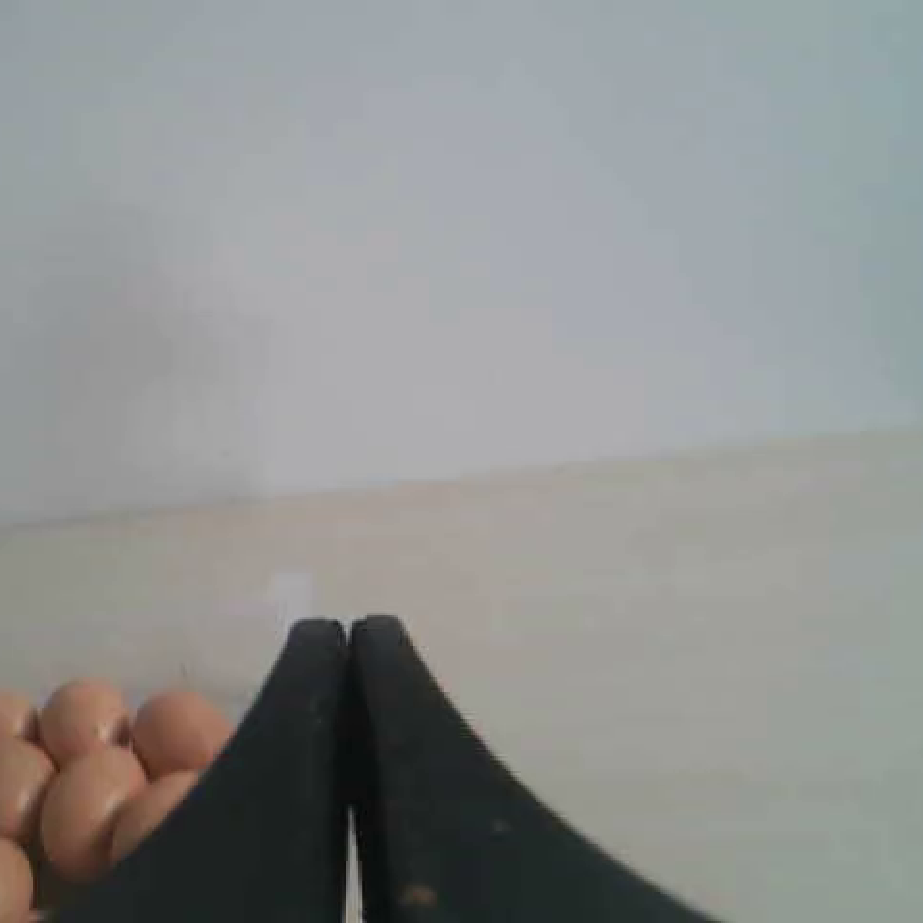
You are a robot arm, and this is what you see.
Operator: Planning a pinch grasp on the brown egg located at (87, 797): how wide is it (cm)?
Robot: 3.2 centimeters
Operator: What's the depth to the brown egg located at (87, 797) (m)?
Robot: 0.397 meters
